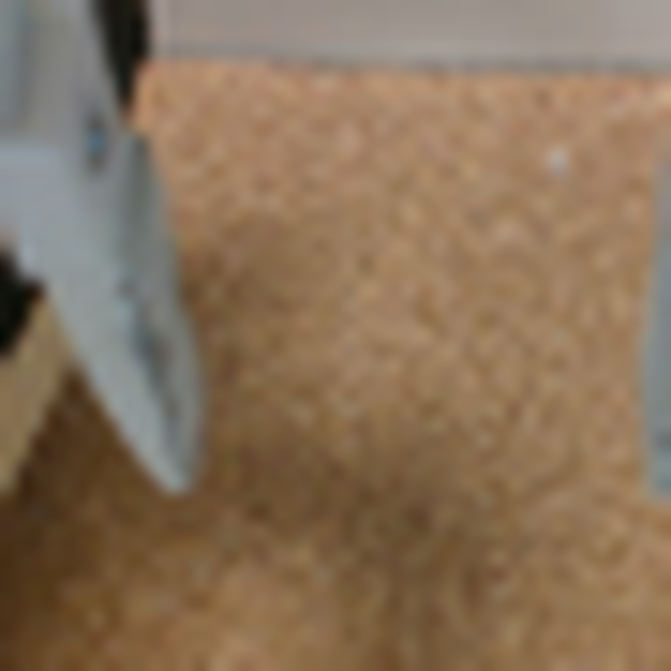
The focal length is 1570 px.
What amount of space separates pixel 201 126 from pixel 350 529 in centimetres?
15.4

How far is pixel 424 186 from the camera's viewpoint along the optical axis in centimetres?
43.5

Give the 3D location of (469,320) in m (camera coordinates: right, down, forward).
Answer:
(0.034, -0.004, 0.401)

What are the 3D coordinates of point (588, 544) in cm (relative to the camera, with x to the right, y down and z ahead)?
(5.7, 4.7, 34.9)

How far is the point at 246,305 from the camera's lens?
1.380 ft

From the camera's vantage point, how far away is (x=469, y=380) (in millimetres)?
388

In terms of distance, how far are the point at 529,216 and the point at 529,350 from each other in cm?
4.6

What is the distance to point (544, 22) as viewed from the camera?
17.40 inches

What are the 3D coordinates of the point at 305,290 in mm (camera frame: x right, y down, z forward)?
(-8, -12, 420)

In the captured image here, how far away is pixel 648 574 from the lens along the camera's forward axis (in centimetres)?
34.0

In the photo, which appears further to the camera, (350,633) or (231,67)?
(231,67)

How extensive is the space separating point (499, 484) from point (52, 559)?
10.8 centimetres

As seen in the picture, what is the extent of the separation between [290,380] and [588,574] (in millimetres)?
98

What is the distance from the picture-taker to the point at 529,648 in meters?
0.336

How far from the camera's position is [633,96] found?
17.27 inches

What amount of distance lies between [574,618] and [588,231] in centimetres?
11.7

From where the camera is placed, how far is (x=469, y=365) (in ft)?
1.284

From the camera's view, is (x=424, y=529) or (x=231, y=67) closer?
(x=424, y=529)

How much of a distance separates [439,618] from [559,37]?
0.182m

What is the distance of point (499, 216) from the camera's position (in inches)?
16.60
